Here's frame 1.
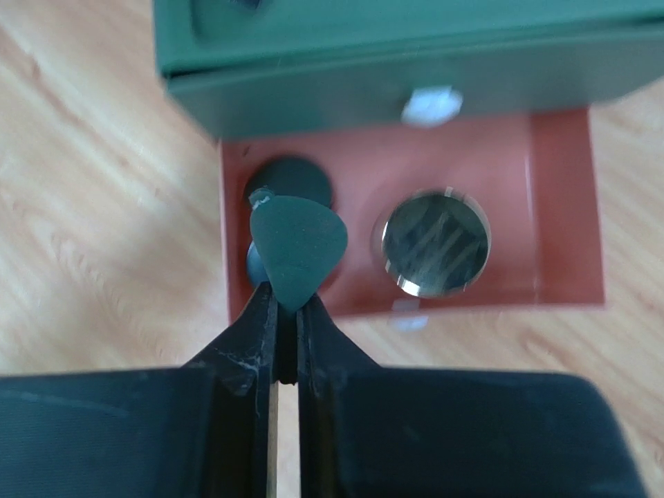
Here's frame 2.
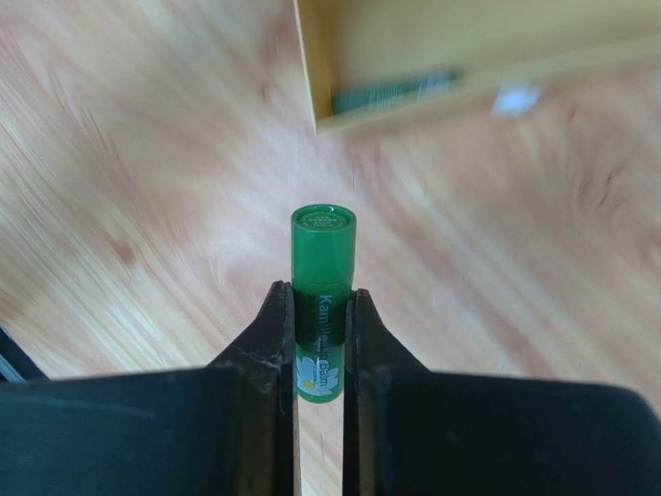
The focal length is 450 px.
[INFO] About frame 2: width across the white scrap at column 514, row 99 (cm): 2.3
